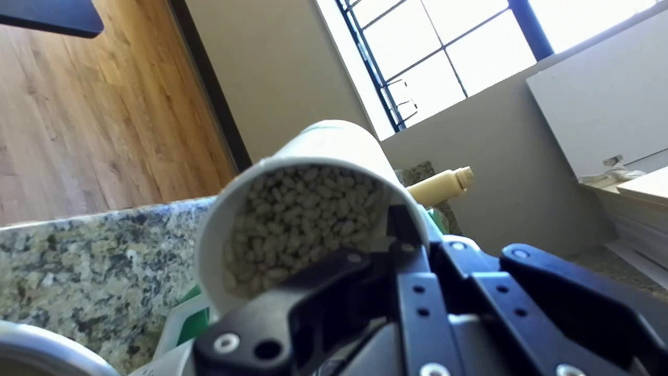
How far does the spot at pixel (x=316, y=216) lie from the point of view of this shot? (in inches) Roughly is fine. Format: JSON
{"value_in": 7}

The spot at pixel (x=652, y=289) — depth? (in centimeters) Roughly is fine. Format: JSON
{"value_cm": 121}

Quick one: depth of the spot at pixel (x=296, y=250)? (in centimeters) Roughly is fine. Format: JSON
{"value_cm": 18}

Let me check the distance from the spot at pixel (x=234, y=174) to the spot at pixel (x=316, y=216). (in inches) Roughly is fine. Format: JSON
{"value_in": 81}

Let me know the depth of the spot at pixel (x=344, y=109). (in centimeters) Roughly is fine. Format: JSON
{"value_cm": 205}

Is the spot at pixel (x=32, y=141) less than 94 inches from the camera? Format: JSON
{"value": true}

